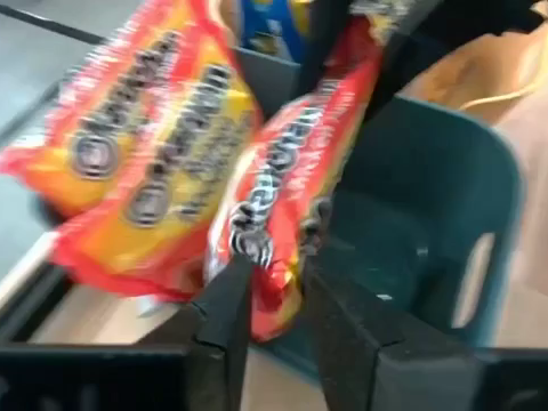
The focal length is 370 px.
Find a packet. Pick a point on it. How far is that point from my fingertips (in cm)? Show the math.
Where the fingertips would meet: at (282, 273), depth ≈ 11.0 cm
Packet: at (270, 226), depth ≈ 10.8 cm
Forward = object depth - fingertip depth = 10.8 - 11.0 = -0.2 cm
Right of the fingertips ≈ -0.4 cm
Down from the fingertips ≈ -1.4 cm
Straight-line distance = √(forward² + right² + down²) = √((-0.2)² + (-0.4)² + (-1.4)²) = 1.5 cm
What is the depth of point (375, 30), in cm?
13.5
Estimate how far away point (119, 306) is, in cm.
22.1
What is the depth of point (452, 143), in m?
0.191
